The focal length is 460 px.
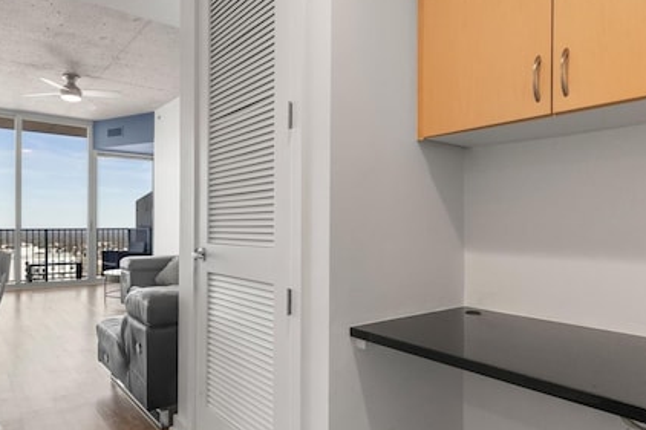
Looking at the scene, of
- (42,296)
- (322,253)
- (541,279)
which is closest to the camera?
(322,253)

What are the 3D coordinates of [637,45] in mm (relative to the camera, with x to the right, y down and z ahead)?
(785, -426, 1255)

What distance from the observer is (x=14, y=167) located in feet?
22.7

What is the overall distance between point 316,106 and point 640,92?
876mm

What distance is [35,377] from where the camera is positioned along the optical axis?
10.1ft

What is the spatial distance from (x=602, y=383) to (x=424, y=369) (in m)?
0.78

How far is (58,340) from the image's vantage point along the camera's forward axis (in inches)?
158

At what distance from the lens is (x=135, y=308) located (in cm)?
249

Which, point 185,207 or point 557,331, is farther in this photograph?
point 185,207

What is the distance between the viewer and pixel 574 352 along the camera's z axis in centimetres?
133

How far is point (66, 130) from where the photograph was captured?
744 centimetres

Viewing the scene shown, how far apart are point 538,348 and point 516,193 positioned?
70cm

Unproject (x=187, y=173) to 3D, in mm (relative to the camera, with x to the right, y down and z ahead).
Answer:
(-702, -211, 2286)

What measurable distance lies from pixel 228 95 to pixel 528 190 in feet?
4.24

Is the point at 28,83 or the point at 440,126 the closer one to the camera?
the point at 440,126

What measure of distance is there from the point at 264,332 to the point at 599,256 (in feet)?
4.00

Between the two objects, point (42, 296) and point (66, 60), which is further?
point (42, 296)

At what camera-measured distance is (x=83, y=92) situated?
5.95 meters

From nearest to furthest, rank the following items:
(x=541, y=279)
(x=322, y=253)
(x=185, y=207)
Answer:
(x=322, y=253) → (x=541, y=279) → (x=185, y=207)

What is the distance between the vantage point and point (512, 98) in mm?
1491

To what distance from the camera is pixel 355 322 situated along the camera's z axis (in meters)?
1.55

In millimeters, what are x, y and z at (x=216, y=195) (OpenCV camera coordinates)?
(-501, -91, 2083)

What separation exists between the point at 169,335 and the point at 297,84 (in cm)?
157
